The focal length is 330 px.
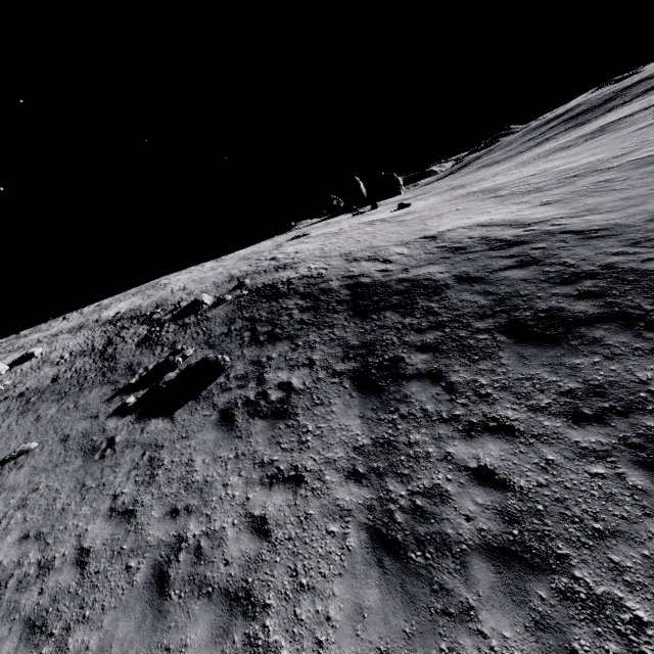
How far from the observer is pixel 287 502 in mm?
6352

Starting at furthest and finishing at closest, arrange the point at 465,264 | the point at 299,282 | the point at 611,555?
the point at 299,282
the point at 465,264
the point at 611,555

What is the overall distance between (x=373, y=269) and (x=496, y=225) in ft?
20.4

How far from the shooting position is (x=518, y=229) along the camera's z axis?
46.1ft

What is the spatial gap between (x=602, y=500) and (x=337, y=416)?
16.4 ft

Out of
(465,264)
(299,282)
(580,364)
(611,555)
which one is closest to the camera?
(611,555)

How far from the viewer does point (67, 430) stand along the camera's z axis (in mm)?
11688

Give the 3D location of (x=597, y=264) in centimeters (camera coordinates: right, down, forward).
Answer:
(757, -176, 916)

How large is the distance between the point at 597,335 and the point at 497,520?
479cm

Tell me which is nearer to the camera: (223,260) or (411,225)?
(411,225)

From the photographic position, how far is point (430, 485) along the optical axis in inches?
219

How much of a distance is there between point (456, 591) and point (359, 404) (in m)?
4.27

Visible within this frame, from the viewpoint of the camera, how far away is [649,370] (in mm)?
5750

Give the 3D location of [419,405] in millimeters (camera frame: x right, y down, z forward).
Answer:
(2071, 1751, 7324)

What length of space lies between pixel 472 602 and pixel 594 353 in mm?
5297

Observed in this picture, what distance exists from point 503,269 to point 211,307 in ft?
48.8

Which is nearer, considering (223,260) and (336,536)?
(336,536)

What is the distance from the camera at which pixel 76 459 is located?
398 inches

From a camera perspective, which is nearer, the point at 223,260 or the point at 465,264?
the point at 465,264

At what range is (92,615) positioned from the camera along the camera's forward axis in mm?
5723

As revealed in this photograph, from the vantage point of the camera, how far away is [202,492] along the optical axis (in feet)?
24.1

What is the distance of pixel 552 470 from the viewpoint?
4.98 m

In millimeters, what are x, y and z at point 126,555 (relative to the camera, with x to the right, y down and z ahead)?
(-4039, 4594, 6578)
